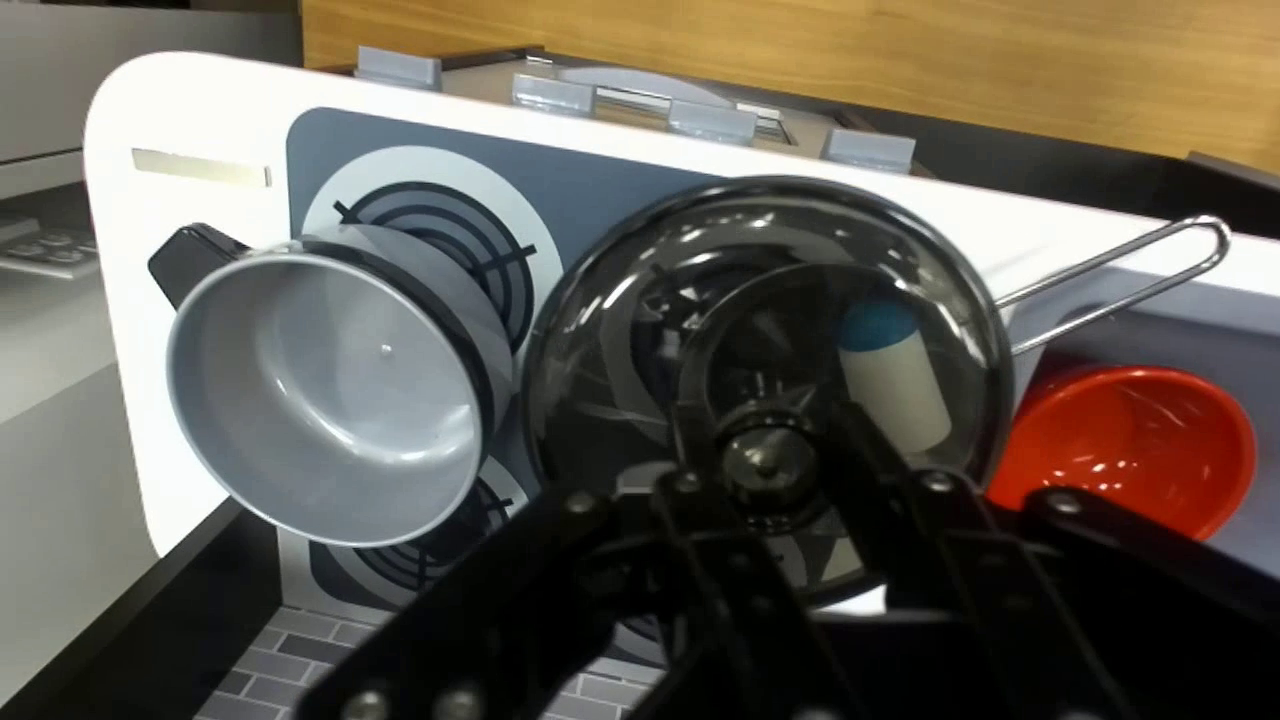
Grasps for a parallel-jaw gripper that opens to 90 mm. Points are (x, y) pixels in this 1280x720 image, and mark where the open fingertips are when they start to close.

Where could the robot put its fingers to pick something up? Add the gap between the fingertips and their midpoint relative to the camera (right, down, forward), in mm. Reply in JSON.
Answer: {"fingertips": [[280, 179], [309, 302]], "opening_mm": 48, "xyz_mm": [-128, -45, 272]}

